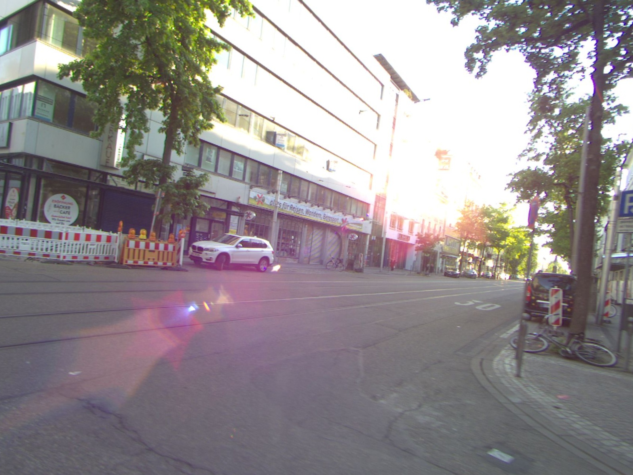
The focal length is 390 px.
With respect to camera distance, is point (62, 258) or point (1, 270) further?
point (62, 258)

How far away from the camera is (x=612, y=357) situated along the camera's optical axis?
819 cm

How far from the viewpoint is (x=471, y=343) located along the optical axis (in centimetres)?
828

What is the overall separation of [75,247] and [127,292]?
341 inches

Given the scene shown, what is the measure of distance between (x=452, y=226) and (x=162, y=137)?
5960cm

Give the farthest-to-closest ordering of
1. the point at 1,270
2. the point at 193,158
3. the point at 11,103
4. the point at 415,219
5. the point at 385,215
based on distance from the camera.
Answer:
the point at 415,219
the point at 385,215
the point at 193,158
the point at 11,103
the point at 1,270

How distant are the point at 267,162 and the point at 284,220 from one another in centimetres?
515

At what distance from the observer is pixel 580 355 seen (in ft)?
25.1

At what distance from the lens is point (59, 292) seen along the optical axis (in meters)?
7.82

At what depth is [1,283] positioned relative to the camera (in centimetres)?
798

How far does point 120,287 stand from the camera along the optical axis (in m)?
9.35

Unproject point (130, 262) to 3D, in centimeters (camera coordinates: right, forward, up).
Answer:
(-675, 1410, -86)

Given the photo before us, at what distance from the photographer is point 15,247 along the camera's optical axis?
14.2m

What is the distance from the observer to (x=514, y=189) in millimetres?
24212

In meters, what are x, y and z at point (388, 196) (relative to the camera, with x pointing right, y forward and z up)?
(8.43, 46.16, 4.57)

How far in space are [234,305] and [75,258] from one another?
758 cm

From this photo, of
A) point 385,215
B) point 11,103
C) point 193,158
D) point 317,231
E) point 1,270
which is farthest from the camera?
point 385,215

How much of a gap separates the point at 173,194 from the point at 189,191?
726mm

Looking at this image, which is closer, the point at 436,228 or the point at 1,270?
the point at 1,270

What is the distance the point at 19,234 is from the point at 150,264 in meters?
4.10

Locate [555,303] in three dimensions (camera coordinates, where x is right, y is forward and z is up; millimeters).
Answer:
(6955, 11380, -1847)

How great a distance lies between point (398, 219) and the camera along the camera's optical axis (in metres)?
48.8
